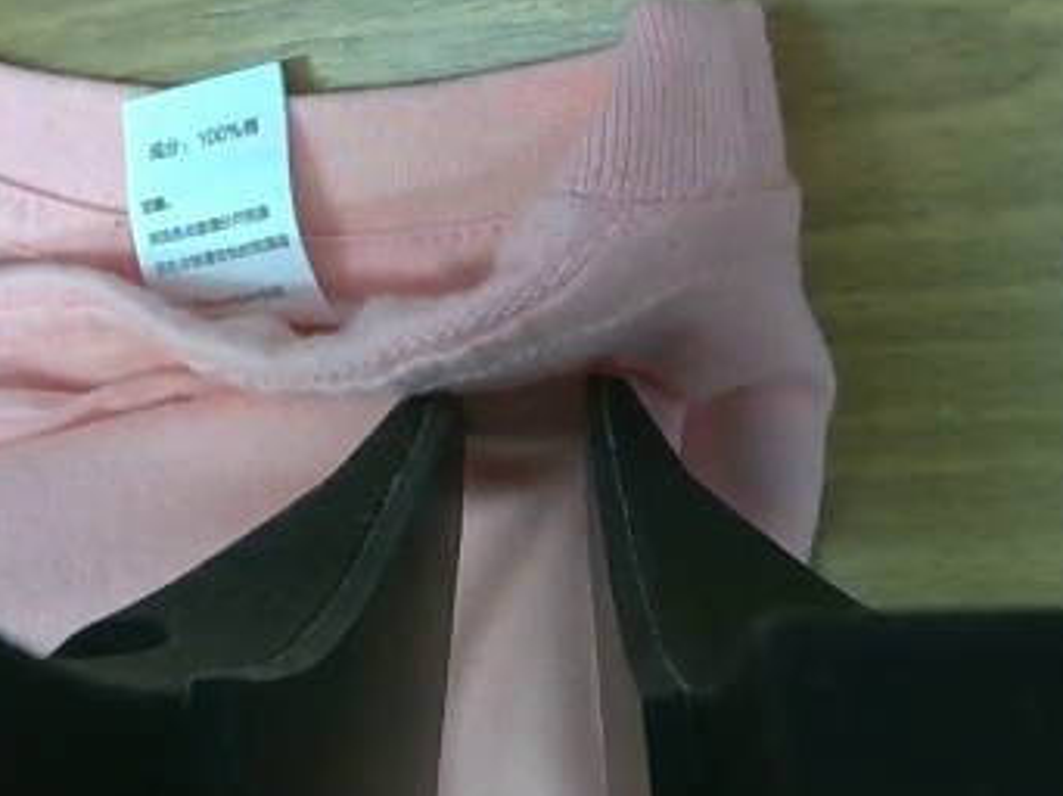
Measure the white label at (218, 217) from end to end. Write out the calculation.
Physical size ≈ 2.9 cm
Edge pixels: (196, 81), (232, 299)
Size in pixels = √((232 − 196)² + (299 − 81)²) = 221 px
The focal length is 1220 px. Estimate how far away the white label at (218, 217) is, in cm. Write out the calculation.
Distance = focal length × physical size ÷ size in pixels = 1220 × 2.9 ÷ 221 = 16.0 cm
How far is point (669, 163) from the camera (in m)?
0.13
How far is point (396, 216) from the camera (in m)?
0.16
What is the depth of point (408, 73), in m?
0.15
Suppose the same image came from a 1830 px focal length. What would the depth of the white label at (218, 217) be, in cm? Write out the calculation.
Distance = focal length × physical size ÷ size in pixels = 1830 × 2.9 ÷ 221 = 24.0 cm
